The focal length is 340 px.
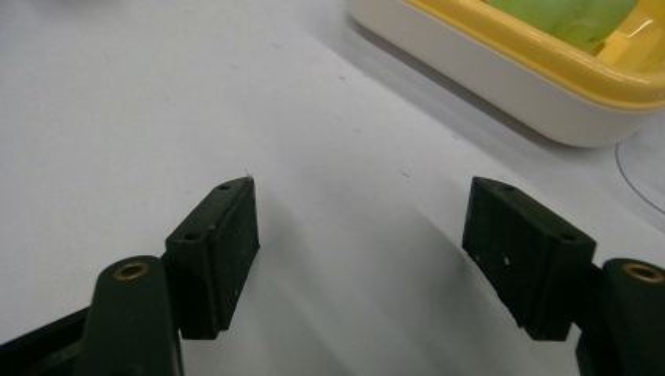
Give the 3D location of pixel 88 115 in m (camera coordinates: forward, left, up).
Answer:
(0.135, 0.097, 0.029)

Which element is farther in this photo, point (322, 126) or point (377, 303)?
point (322, 126)

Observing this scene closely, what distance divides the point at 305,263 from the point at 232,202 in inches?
1.45

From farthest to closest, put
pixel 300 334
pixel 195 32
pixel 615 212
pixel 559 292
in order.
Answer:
pixel 195 32 → pixel 615 212 → pixel 300 334 → pixel 559 292

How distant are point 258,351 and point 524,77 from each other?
4.69 inches

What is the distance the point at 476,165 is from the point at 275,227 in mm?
76

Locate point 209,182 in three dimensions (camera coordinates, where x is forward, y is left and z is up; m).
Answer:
(0.120, 0.043, 0.002)

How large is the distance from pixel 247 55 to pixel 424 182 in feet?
0.319

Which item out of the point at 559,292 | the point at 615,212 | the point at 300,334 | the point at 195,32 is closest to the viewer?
the point at 559,292

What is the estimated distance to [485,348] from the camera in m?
0.095

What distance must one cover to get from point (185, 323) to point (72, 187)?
8.4cm

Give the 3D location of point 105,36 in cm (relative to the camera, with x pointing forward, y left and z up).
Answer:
(15.8, 10.6, 7.1)

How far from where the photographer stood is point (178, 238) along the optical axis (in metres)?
0.065

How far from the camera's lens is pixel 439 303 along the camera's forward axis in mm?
101

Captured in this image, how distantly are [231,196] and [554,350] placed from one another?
0.089 m

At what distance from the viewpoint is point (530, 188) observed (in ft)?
0.396

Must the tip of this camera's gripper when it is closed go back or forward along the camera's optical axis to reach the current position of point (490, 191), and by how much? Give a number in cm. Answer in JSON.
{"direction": "back", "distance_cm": 2.9}

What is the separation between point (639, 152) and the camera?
12.9 cm

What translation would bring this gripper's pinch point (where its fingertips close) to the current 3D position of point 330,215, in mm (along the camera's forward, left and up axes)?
(2, 9, -3)

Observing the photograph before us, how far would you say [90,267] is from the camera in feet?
0.342

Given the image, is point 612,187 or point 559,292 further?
point 612,187

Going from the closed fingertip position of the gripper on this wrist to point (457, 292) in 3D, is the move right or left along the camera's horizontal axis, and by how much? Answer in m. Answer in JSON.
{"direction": "right", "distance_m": 0.029}

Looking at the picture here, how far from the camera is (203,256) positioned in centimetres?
6.4

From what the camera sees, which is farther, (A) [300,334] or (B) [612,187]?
(B) [612,187]

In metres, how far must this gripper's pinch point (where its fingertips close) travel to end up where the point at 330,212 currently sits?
0.010

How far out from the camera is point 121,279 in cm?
6.2

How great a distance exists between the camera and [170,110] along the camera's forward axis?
137 mm
